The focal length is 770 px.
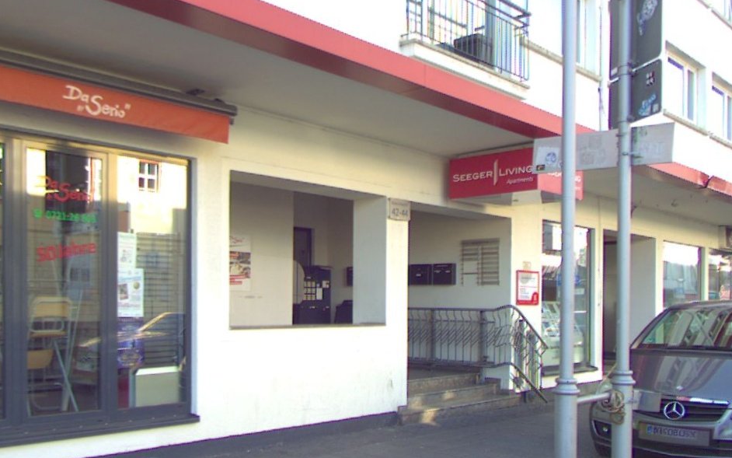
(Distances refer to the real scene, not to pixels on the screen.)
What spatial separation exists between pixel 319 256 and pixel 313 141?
18.2ft

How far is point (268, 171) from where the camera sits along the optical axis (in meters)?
7.98

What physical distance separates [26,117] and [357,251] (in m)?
4.75

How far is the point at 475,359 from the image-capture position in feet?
38.5

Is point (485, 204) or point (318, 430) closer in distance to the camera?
point (318, 430)

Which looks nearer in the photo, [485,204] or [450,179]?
[450,179]

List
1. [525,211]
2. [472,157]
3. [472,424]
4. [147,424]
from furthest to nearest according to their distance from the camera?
[525,211]
[472,157]
[472,424]
[147,424]

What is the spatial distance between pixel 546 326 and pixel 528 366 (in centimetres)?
111

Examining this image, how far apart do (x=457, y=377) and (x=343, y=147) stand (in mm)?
4241

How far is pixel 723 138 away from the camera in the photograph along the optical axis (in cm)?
1975

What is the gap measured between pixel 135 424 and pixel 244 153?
2.78m

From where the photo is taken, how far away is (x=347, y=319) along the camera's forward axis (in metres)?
8.90

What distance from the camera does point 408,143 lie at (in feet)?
32.3

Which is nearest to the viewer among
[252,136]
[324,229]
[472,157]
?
[252,136]

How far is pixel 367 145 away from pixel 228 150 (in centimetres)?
216

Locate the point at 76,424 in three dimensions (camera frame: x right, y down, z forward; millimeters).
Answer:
(-2388, 1539, 6018)

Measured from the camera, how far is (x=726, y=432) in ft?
23.0

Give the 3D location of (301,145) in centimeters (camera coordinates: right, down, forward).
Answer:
(-69, -85, 830)

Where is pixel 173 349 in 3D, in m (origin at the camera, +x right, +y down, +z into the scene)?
(-1.80, 1.08, 7.02)

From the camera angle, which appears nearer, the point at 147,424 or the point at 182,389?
the point at 147,424

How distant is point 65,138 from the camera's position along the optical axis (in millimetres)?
6139

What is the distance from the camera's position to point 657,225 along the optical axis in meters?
16.4

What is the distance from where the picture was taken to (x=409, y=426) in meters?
9.02
